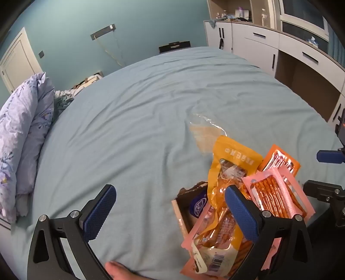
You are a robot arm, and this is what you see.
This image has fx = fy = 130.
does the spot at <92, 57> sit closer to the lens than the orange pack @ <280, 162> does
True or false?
false
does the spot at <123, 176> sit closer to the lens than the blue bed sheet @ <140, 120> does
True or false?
true
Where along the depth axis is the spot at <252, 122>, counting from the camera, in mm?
278 millimetres
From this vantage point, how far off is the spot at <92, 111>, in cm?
47.9 centimetres
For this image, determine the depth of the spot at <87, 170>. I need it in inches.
11.7 inches
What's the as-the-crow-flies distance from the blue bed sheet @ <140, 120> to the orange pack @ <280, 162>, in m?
0.347 metres
